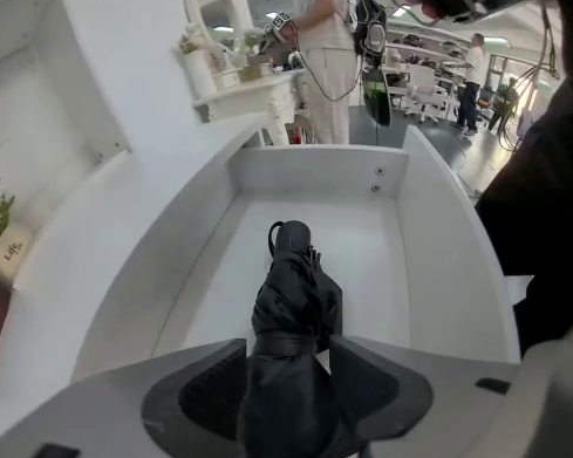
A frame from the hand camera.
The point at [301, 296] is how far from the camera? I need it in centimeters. about 13.3 cm
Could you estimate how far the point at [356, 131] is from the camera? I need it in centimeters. about 155.8 cm
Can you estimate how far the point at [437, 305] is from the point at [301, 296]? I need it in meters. about 0.122 m
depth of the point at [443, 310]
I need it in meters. about 0.107 m
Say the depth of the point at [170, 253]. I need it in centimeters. about 19.3 cm
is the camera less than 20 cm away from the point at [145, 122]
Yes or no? no
